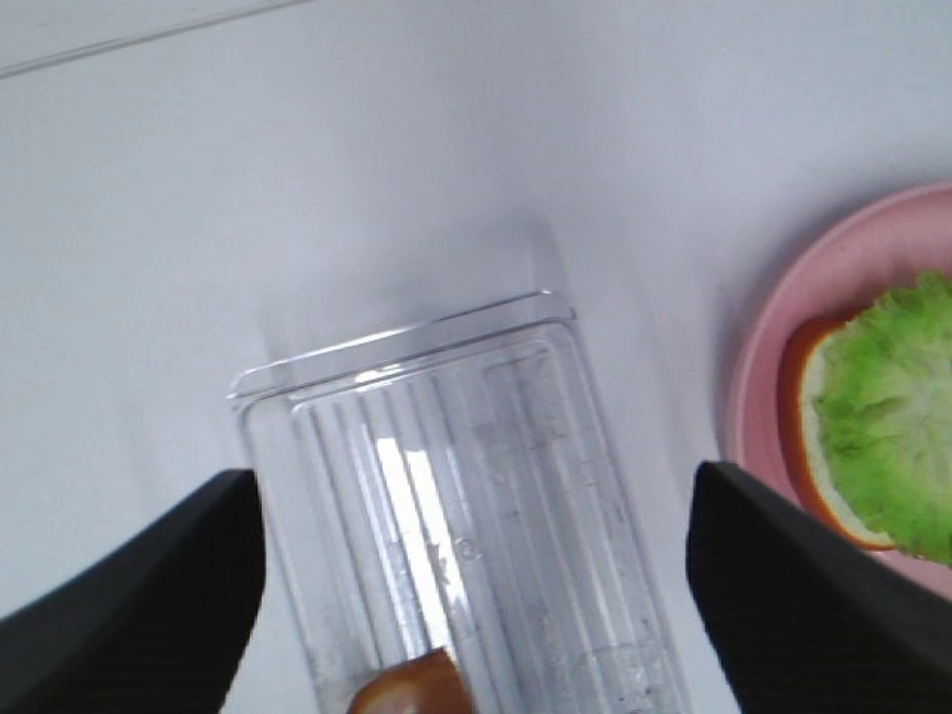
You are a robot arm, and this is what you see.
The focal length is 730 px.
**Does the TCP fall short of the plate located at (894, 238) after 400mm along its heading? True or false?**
False

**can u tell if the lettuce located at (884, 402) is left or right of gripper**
The answer is right.

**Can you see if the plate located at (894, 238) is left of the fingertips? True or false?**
False

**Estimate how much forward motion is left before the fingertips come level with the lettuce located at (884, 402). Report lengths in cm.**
Still 15.9cm.

